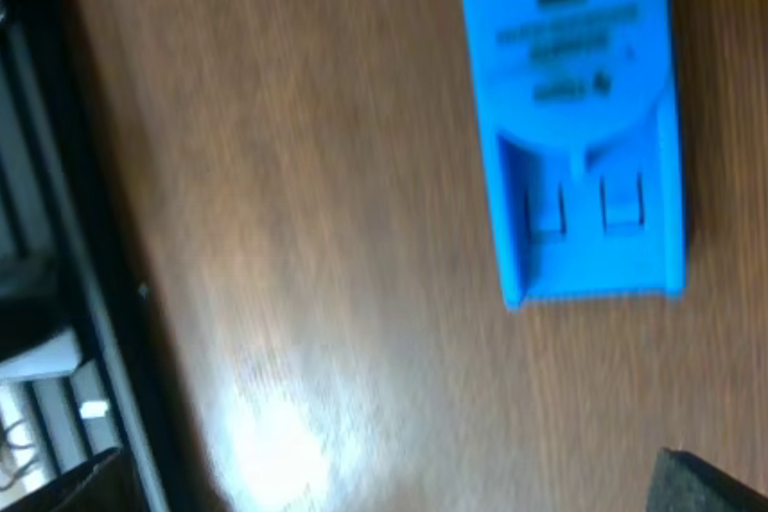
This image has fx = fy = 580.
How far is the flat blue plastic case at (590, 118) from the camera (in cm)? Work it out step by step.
True span ~ 5.2 cm
Edge pixels: (480, 127), (679, 111)
Span in pixels = sqrt((679 - 480)**2 + (127 - 111)**2) = 200 px
Distance from the camera = focal length * true span / span in pixels = 580 * 5.2 / 200 = 15.1 cm
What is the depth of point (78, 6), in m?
0.220
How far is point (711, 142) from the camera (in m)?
0.174
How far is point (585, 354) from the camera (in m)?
0.197
